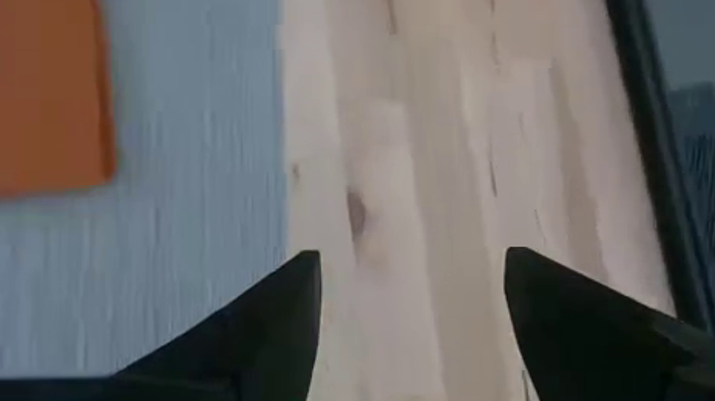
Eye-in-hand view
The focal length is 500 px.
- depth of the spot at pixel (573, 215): 13.6 in
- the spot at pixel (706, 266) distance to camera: 14.4 in
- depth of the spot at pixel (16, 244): 9.9 in
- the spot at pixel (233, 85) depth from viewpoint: 11.6 in
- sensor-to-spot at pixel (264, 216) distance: 11.3 in
